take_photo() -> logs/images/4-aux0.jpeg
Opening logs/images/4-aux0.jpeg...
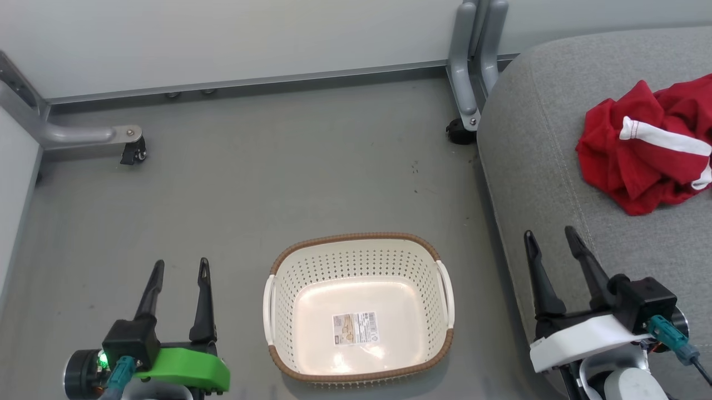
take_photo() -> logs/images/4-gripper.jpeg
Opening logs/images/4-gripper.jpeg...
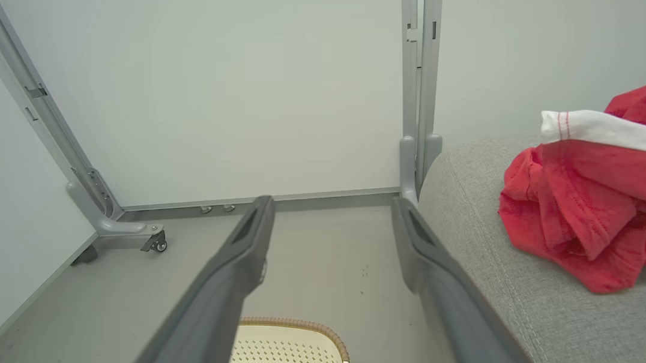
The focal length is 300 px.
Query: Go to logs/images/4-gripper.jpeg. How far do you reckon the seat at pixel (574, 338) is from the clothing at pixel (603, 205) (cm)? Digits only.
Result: 10.3
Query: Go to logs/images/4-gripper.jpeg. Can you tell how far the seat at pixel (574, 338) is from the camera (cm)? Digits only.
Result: 21.7
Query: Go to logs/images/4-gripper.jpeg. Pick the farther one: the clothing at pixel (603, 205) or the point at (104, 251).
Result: point at (104, 251)
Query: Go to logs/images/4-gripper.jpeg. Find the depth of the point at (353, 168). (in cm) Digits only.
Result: 85.6
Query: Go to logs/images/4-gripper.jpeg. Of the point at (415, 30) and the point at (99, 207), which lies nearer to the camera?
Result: point at (415, 30)
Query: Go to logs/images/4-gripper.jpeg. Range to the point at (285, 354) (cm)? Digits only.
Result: 50.2
